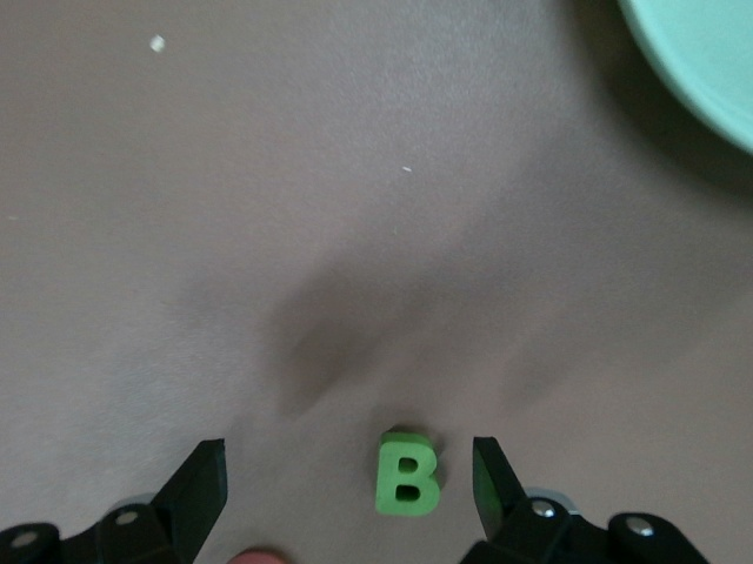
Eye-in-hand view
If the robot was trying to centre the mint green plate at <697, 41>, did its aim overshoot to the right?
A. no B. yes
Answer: A
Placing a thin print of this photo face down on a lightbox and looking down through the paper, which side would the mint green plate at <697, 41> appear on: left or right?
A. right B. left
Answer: B
